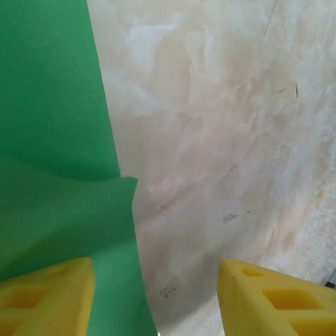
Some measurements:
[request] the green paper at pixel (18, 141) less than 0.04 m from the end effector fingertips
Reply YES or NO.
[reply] NO.
